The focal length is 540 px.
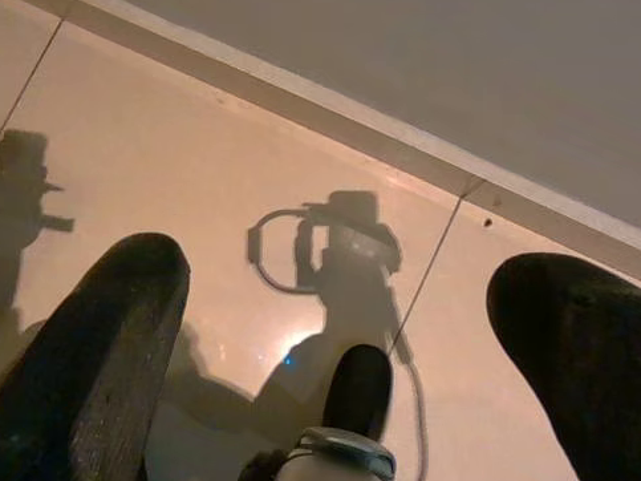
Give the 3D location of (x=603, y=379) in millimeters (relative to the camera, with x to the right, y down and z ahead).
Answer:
(38, 19, 73)

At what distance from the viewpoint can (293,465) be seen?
29.1 centimetres

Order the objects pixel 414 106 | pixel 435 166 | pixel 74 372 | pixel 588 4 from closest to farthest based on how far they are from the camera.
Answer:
pixel 74 372
pixel 588 4
pixel 414 106
pixel 435 166

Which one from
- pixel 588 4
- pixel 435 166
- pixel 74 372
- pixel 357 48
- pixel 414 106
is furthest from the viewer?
pixel 435 166

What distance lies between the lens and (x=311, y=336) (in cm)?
65.2

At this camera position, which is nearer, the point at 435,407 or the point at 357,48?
the point at 357,48

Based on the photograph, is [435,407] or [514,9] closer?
[514,9]

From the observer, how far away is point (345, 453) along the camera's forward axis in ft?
1.034

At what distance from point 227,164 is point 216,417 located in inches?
12.30

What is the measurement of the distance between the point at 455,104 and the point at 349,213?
22.4 cm

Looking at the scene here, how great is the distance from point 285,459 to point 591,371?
0.858ft

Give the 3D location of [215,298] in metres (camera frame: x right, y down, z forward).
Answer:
(-0.131, 0.071, 0.658)

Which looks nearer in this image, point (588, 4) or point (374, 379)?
point (588, 4)

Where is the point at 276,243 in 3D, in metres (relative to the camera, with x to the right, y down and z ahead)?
(-0.055, 0.004, 0.662)

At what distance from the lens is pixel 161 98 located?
682 mm

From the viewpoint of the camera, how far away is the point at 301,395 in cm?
64.5

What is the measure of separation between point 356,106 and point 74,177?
0.376 meters

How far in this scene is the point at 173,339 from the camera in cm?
10.0

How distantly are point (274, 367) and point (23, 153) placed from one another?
42.9 centimetres

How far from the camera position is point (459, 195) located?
2.187ft

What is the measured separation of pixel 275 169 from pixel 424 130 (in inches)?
7.80

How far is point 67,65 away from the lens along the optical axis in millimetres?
691

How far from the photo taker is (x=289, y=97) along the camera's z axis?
60.0 cm
